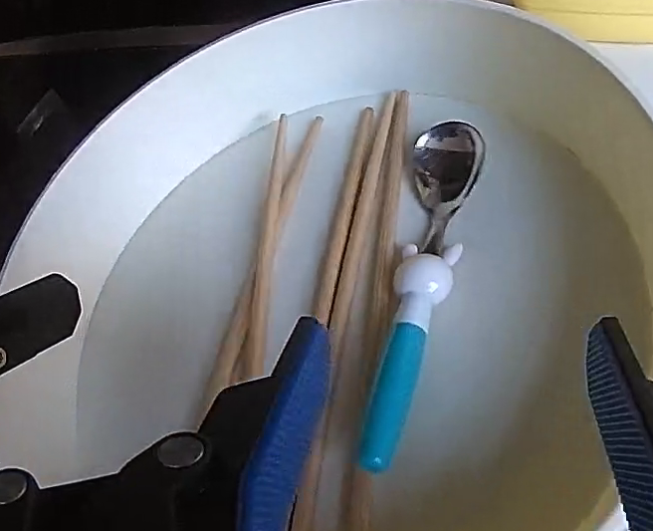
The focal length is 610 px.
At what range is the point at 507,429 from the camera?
0.204m

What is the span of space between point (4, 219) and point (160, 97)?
11.3 centimetres

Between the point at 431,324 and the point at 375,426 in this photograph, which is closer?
the point at 375,426

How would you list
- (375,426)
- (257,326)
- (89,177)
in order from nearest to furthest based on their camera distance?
(375,426) < (257,326) < (89,177)

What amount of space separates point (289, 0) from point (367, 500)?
1.113ft

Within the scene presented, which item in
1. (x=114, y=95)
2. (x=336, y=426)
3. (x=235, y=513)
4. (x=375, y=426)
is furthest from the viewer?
(x=114, y=95)

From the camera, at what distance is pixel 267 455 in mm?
86

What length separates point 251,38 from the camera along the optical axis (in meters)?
0.300

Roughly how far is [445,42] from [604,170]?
98 millimetres

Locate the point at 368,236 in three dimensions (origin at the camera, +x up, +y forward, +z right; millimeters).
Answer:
(13, 266, 18)

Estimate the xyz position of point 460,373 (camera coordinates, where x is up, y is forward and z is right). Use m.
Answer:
(-0.041, 0.223, 0.049)

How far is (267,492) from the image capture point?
8.3cm

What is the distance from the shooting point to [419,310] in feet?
0.727

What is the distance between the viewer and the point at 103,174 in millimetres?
306

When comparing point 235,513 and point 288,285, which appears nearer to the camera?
point 235,513

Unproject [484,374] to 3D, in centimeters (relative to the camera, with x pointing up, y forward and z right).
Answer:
(-4.1, 21.9, 5.7)

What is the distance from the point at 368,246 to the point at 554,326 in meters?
0.087

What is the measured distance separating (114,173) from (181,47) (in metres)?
0.227

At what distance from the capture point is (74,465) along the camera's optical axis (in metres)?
0.254

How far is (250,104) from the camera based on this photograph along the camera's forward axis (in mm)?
326

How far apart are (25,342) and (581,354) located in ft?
0.599

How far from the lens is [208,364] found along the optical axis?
10.46 inches

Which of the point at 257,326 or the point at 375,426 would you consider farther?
the point at 257,326
